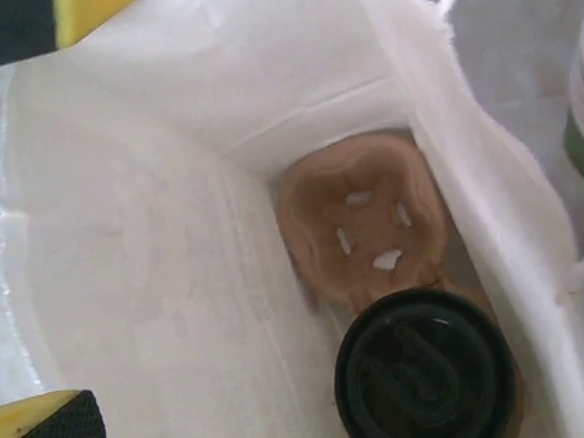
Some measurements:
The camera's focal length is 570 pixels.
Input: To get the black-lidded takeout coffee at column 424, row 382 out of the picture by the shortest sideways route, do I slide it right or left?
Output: right
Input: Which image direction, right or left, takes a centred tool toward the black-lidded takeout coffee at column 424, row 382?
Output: right
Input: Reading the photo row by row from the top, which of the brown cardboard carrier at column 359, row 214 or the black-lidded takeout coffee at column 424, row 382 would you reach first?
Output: the brown cardboard carrier
